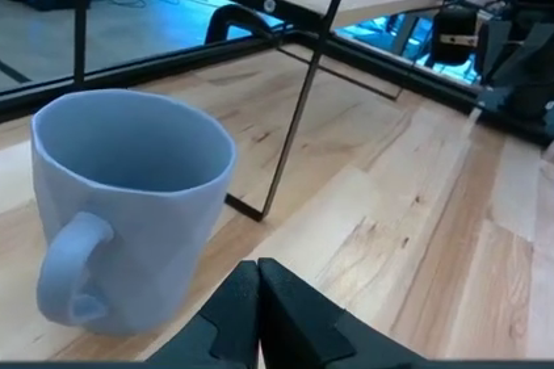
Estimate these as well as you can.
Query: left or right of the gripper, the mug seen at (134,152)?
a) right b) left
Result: b
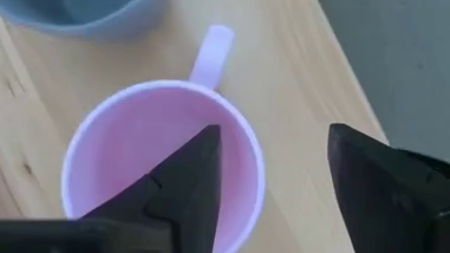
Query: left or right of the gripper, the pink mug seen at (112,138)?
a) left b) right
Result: a
